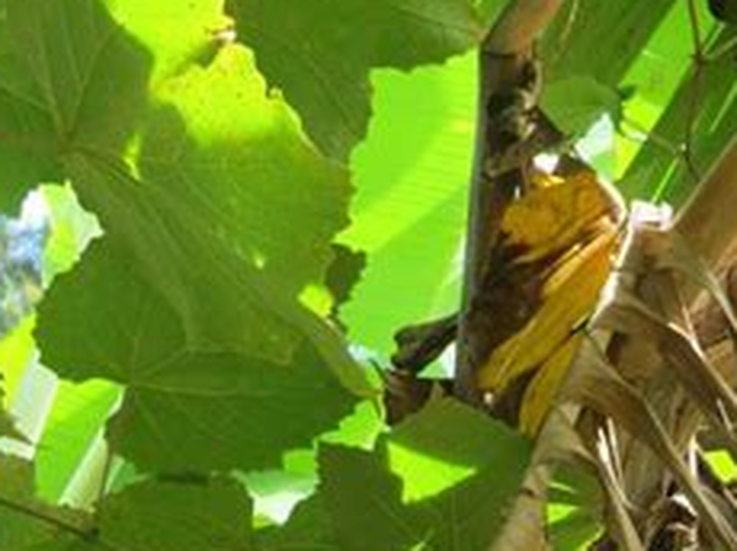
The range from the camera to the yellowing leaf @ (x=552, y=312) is 1.97 m.
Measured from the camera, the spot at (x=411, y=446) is 1.88 m away.
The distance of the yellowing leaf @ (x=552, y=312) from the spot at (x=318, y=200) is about 0.26 m.
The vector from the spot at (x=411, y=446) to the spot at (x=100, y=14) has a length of 0.30 m.
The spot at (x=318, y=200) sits 1.75 m from the camera.
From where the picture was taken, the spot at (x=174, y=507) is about 1.95 m away.
